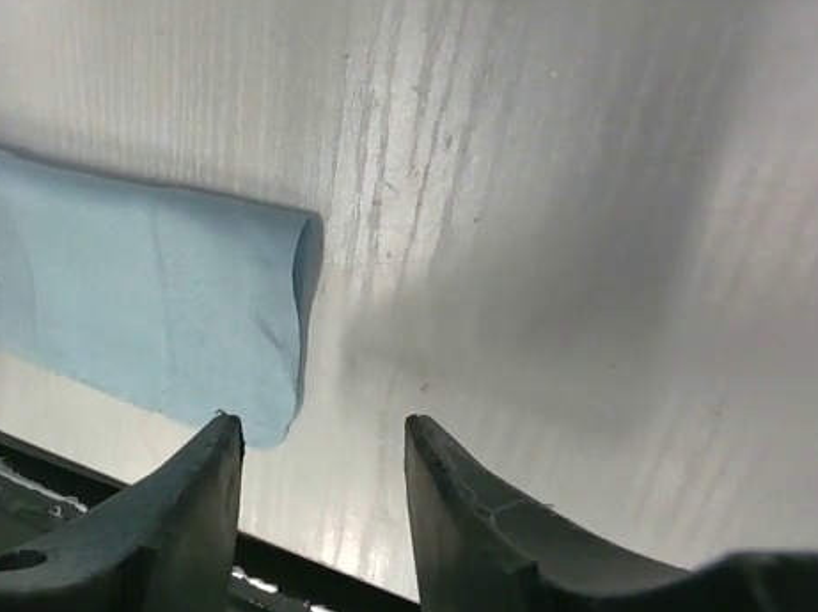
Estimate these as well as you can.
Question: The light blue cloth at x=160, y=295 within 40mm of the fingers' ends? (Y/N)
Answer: N

